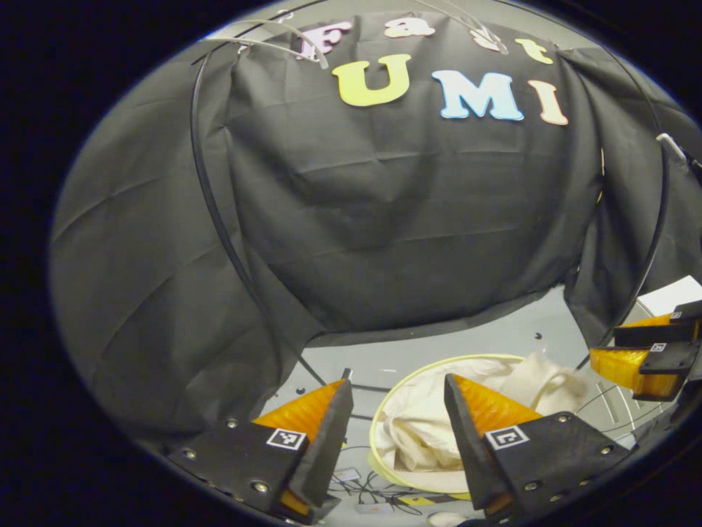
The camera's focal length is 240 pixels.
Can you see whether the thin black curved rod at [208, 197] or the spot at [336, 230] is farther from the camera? The spot at [336, 230]
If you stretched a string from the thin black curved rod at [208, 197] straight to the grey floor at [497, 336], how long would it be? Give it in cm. 123.7 centimeters
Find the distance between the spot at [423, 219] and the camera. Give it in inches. 30.8 inches
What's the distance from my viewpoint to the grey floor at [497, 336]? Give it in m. 0.895 meters
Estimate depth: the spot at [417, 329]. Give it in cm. 107.3 centimeters
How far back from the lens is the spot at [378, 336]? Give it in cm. 113.0 centimeters
